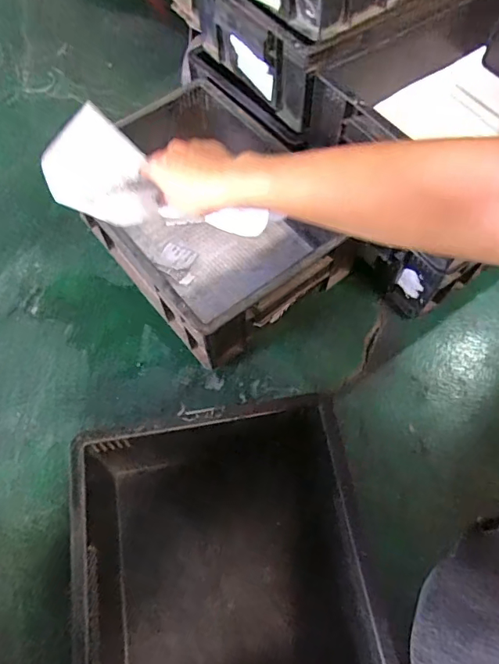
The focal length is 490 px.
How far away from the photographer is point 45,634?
0.49 meters

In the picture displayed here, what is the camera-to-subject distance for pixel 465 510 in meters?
0.55

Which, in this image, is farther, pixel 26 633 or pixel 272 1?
pixel 272 1

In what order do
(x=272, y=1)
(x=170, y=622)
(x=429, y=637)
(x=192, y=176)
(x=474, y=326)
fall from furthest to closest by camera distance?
(x=474, y=326)
(x=272, y=1)
(x=170, y=622)
(x=192, y=176)
(x=429, y=637)

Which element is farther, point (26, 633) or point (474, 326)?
point (474, 326)

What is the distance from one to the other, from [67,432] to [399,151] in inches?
18.65

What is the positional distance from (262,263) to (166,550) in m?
0.38

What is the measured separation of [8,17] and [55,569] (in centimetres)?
99.2

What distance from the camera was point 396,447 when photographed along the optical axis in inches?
22.86

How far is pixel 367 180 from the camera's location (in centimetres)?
34.9

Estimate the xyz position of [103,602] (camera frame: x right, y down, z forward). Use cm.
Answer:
(-14.8, 27.5, 49.9)

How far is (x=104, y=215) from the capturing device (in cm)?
47.2

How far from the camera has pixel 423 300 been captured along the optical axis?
0.61 meters

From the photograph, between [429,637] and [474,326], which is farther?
[474,326]

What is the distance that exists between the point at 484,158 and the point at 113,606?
1.688 ft

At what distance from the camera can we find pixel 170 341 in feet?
2.07

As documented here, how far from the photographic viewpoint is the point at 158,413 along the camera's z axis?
0.60 m

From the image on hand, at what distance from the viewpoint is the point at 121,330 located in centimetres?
64.4

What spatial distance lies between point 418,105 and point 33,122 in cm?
60.7

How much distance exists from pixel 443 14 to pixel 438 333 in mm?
395

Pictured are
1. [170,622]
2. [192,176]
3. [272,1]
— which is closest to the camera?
[192,176]

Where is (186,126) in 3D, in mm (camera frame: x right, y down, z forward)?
(-87, -283, 678)

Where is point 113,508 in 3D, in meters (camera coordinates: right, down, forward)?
(-0.149, 0.194, 0.539)
